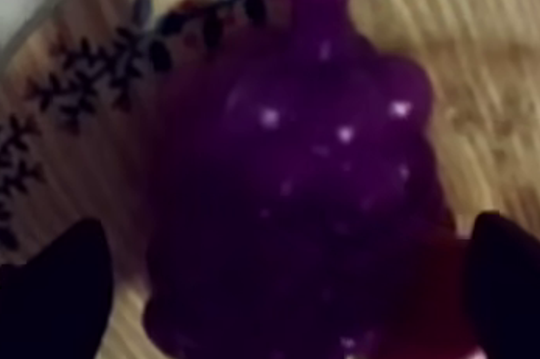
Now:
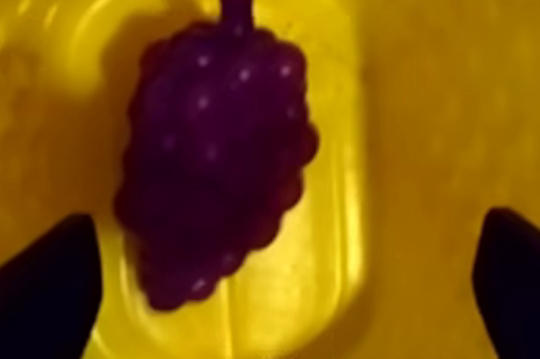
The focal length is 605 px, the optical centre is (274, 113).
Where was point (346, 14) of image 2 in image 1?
out of view
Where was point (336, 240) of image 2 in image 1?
out of view
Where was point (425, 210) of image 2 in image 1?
out of view
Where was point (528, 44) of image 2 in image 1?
out of view
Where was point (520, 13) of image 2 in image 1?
out of view
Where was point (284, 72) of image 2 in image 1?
moved
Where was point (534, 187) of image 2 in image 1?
out of view
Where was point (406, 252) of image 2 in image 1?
out of view
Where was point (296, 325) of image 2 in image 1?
out of view
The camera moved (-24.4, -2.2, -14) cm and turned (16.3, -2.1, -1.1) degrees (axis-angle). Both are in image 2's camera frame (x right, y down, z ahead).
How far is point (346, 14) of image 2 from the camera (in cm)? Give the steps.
Same point in image 1: out of view, so can't triangulate
Depth ≈ 26.0 cm
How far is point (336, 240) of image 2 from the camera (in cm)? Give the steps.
Same point in image 1: out of view, so can't triangulate
Depth ≈ 25.9 cm
